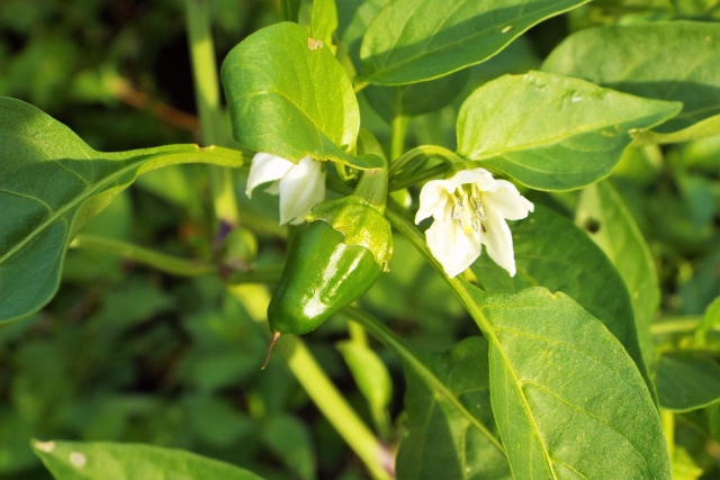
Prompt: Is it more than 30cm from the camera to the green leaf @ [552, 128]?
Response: nope

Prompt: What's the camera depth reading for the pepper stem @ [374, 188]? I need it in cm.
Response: Approximately 22.8cm.

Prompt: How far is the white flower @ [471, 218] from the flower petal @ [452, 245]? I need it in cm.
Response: roughly 1.2cm

